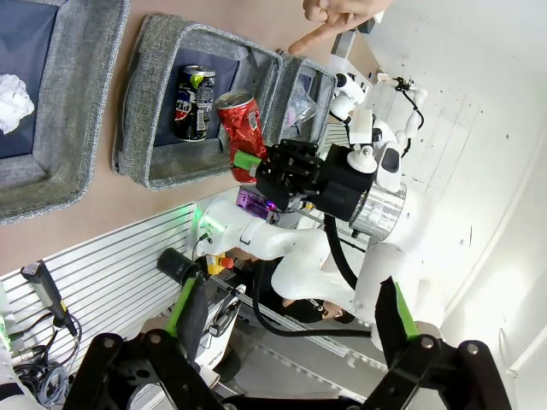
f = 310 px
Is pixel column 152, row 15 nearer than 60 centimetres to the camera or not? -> Yes.
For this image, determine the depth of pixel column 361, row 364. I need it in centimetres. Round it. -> About 298 centimetres.
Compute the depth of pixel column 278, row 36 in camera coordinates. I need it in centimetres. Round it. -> About 61 centimetres.
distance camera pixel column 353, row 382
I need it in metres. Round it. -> About 2.80 metres.
